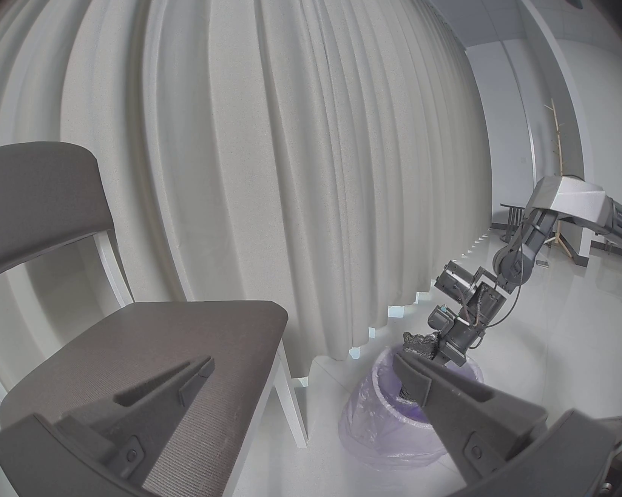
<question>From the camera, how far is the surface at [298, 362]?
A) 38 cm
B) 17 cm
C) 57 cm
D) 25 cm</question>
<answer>C</answer>
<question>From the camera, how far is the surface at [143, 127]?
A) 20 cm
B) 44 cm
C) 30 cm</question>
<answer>C</answer>
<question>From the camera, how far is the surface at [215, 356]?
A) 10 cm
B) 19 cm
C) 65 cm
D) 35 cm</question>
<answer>B</answer>
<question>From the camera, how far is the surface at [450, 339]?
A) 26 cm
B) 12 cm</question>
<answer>A</answer>
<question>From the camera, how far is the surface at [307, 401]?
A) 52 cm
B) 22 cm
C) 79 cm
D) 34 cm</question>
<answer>A</answer>
